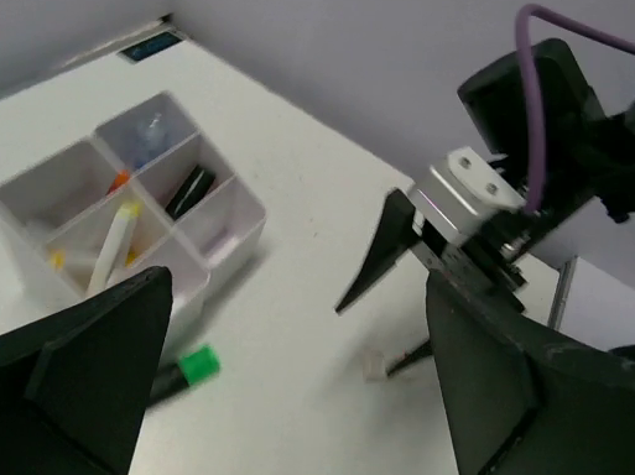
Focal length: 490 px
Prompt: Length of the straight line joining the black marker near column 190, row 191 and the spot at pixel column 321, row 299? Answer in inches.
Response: 7.1 inches

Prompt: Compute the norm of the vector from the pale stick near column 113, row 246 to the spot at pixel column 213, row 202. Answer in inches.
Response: 4.1 inches

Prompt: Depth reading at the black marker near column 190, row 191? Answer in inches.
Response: 19.3 inches

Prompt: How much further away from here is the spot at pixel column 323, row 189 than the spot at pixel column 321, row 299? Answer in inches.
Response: 4.2 inches

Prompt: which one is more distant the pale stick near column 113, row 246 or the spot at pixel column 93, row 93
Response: the spot at pixel column 93, row 93

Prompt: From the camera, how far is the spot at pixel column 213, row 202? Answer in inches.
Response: 18.5 inches

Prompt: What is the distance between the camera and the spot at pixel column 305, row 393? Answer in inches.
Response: 18.3 inches

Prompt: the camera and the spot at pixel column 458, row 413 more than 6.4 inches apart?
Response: no

